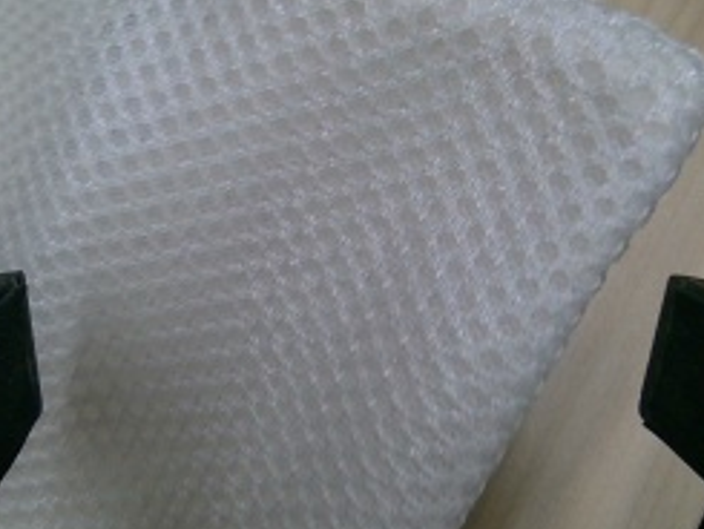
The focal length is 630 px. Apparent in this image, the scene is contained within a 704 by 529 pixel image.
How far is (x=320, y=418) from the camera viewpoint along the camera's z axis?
11.0cm

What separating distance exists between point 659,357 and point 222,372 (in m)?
0.07

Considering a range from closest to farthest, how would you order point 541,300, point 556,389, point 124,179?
point 541,300, point 124,179, point 556,389

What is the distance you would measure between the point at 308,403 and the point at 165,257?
40mm

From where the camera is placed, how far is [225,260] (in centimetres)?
11.7

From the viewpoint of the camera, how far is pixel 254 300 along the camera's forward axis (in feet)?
0.38

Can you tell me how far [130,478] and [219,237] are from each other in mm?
50

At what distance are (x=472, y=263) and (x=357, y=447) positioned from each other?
0.04m

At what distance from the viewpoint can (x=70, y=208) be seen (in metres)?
0.12

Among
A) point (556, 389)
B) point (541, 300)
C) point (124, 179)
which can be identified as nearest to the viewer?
point (541, 300)

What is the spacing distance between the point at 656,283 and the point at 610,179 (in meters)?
0.06

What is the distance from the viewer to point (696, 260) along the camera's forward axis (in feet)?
0.49

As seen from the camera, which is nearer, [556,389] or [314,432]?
[314,432]

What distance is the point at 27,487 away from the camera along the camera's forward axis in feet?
0.35

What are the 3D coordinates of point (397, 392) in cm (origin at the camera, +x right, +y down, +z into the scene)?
(0.8, 2.2, 10.6)

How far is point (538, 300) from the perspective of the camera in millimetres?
101

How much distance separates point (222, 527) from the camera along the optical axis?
11.1 centimetres

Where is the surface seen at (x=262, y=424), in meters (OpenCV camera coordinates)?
(-0.016, 0.029, 0.112)

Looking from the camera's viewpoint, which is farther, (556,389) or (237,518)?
(556,389)

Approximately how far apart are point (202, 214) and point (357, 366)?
0.04m

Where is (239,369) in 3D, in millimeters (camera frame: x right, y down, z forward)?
(-21, 20, 114)

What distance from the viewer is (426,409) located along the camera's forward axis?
0.10 meters
